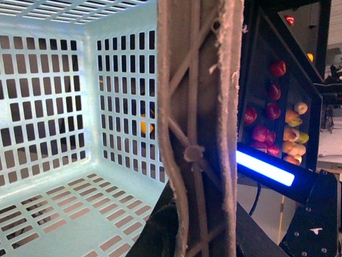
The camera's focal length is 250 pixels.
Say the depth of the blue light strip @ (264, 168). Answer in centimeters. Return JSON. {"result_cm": 34.8}
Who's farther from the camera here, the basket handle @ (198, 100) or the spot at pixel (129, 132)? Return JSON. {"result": "spot at pixel (129, 132)"}
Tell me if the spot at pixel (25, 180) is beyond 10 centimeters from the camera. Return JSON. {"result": true}
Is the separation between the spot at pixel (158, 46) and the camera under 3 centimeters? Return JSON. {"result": false}
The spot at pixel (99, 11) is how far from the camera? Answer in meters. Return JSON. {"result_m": 0.260}
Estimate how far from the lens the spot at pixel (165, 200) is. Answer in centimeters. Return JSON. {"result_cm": 8.4}
